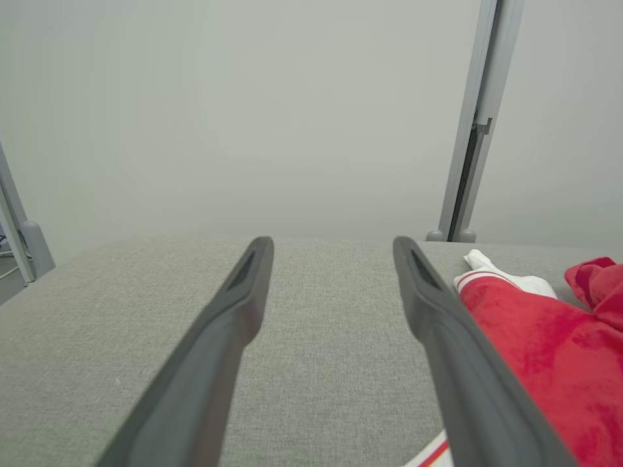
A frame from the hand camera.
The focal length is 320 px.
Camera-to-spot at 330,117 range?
643 millimeters, roughly.

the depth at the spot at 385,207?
I'd say 723 millimeters.

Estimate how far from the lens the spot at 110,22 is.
598 millimeters from the camera.

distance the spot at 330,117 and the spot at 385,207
It's about 237 millimeters.

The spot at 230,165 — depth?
Looks like 708 millimeters.

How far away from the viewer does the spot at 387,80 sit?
Close to 600 millimeters.

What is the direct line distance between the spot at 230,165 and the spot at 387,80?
Looks like 376 millimeters.

